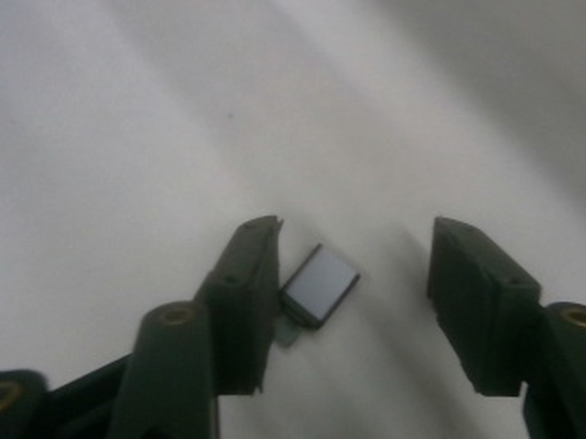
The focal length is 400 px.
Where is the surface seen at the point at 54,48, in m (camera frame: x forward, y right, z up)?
(0.135, -0.078, 0.056)

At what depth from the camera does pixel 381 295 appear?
0.111 meters

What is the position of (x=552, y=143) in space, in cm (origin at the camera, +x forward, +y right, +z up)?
(12.1, 8.3, 2.4)

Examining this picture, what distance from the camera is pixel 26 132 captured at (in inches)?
5.02

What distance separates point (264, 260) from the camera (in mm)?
79

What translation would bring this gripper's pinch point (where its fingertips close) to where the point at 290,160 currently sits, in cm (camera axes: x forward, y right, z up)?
(1.1, -1.7, 2.5)

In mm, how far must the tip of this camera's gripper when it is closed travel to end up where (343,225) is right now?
7

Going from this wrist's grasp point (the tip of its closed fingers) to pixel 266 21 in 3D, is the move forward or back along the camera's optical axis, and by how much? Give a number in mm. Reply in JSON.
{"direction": "forward", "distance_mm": 24}

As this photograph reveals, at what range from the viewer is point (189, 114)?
5.02 inches

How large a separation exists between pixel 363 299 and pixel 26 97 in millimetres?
122

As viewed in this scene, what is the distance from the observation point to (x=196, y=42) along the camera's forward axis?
0.134m

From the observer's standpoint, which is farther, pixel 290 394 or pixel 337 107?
pixel 337 107

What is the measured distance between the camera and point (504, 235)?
0.114m

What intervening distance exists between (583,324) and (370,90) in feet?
0.302

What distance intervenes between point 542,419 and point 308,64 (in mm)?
114

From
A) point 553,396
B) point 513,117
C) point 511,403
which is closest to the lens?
point 553,396

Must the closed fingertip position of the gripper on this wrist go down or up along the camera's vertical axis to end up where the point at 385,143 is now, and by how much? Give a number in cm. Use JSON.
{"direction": "up", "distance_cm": 3.0}

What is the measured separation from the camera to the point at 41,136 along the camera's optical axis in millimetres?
127

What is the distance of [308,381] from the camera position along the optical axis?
0.106 meters

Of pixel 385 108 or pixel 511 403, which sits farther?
pixel 385 108

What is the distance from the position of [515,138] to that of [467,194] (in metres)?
0.026

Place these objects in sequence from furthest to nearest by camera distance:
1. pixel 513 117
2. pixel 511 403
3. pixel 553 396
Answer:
1. pixel 513 117
2. pixel 511 403
3. pixel 553 396

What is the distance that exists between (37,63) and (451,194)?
139 millimetres

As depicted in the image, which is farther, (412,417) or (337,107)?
(337,107)

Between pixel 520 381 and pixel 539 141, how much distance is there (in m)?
0.084

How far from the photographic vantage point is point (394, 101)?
0.127 m

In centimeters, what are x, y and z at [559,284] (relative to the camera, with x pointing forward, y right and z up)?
(11.0, 7.7, -1.9)
